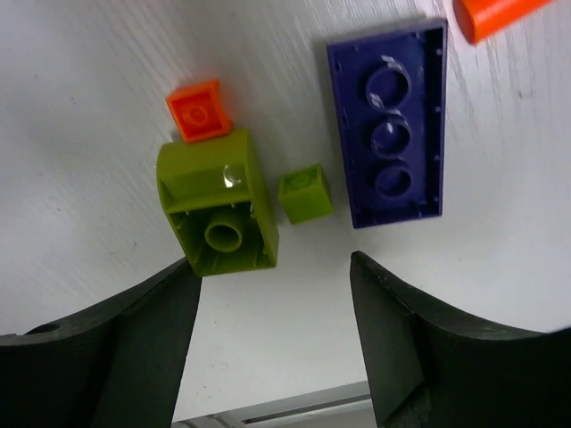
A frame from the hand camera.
<question>Measuring distance in pixels from the image's bottom edge, which of the small square lime-green brick at pixel (304, 193) or the small square orange brick at pixel (198, 111) is farther?
(A) the small square orange brick (B) the small square lime-green brick</question>
<answer>(A) the small square orange brick</answer>
<question>To check whether a tray fits between them, you run a ruler from the small square lime-green brick at pixel (304, 193) toward the larger lime-green curved brick at pixel (217, 205). Which way in the picture does it point, left or right?
(A) left (B) right</question>
<answer>(A) left</answer>
<question>If the dark purple-blue flat plate at pixel (388, 125) were dragged vertically to the bottom of the photo, would the bottom-left quarter contain it?
(A) no (B) yes</question>
<answer>(A) no</answer>
